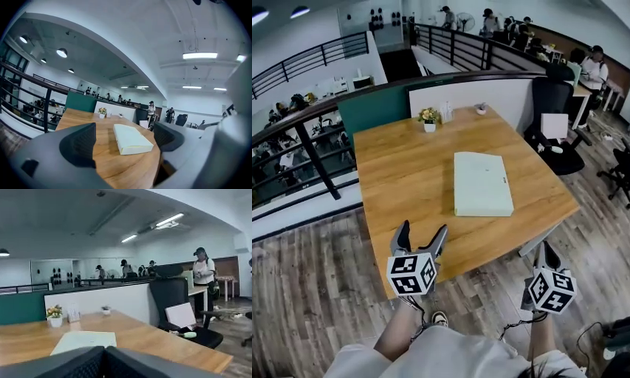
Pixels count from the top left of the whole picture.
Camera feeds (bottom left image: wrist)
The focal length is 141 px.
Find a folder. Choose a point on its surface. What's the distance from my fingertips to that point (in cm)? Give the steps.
Where the fingertips would meet: pixel (98, 343), depth ~ 10.7 cm
Folder: pixel (84, 341), depth ~ 54.6 cm
Forward = object depth - fingertip depth = 54.6 - 10.7 = 43.9 cm
Right of the fingertips ~ -8.7 cm
Down from the fingertips ~ 21.3 cm
Total distance = sqrt(forward**2 + right**2 + down**2) = sqrt(43.9**2 + (-8.7)**2 + 21.3**2) = 49.6 cm
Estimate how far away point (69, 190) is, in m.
3.56
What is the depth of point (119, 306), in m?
1.34
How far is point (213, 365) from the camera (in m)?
0.38
